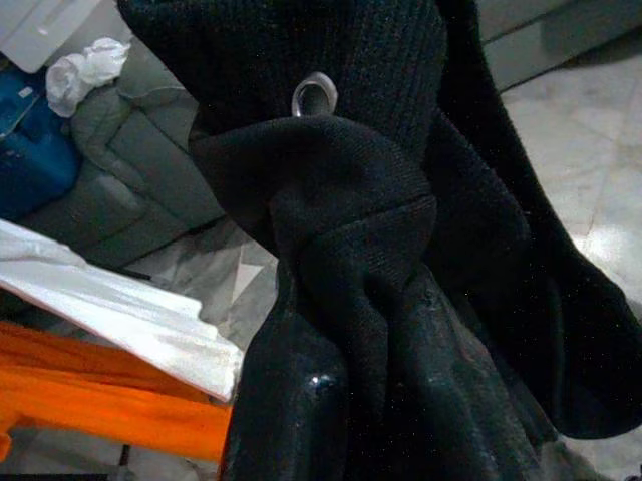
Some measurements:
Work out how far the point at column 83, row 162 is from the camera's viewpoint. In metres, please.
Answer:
1.108m
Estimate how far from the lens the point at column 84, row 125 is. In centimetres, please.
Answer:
101.0cm
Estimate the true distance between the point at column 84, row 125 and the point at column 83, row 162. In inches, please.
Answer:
5.4in
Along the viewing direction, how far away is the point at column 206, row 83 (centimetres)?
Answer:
7.7cm
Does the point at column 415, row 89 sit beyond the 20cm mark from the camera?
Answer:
No
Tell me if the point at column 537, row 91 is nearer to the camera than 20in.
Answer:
No
